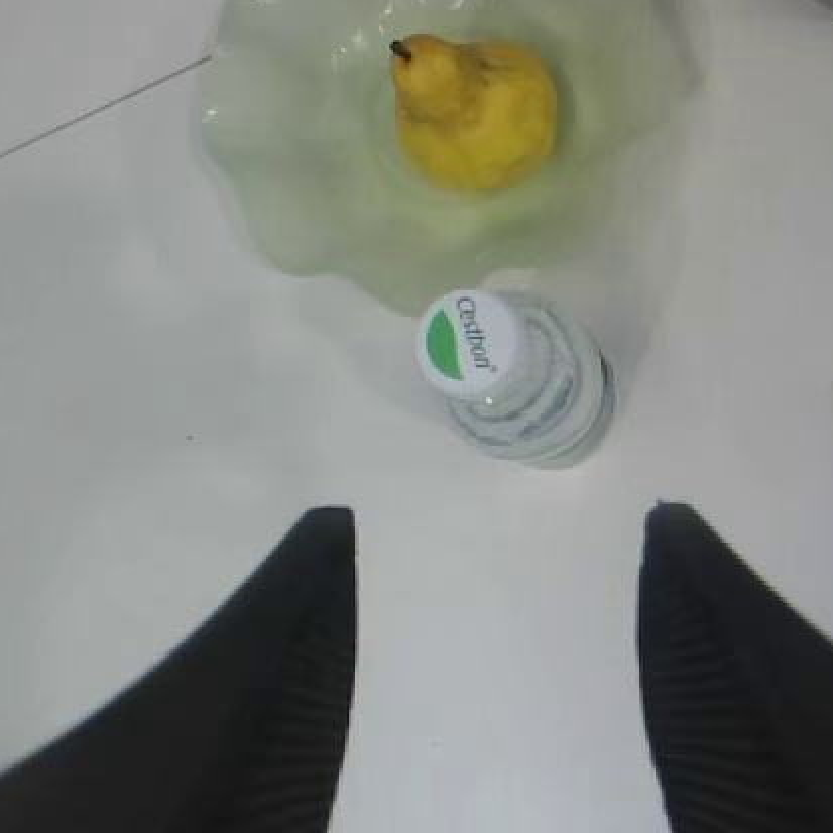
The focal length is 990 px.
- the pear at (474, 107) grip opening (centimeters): 7.0
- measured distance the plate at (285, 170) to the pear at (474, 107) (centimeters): 10.6
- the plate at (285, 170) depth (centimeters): 47.1
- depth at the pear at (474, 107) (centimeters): 41.7
